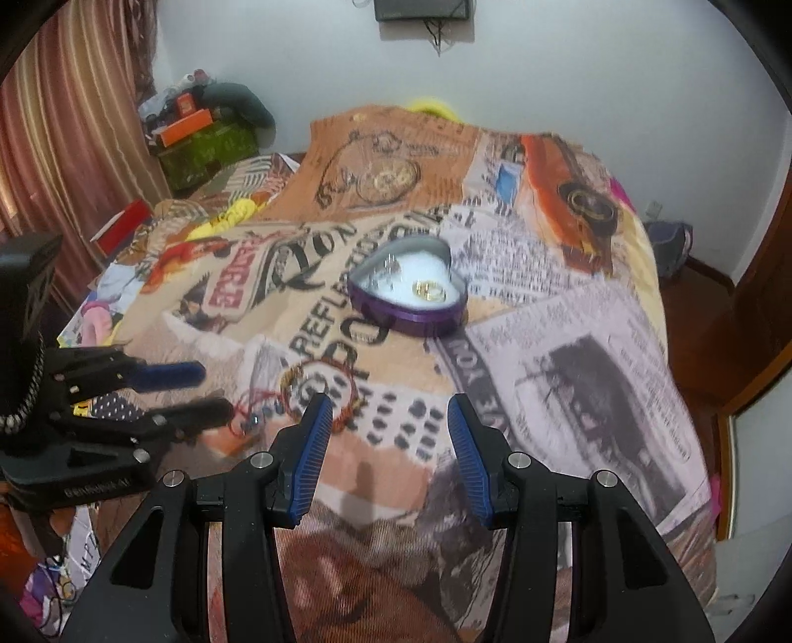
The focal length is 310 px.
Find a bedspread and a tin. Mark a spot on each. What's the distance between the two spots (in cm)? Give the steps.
Bedspread: at (569, 346), depth ≈ 21.9 cm
Tin: at (409, 297), depth ≈ 24.9 cm
Gap in the image plane ≈ 13.8 cm
Depth gap = 24.9 − 21.9 = 3.0 cm
Total distance = √(gap in the image plane² + depth gap²) = √(13.8² + 3.0²) = 14.1 cm
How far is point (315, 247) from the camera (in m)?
0.356
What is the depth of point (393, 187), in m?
0.532
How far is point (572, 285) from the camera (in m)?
0.265
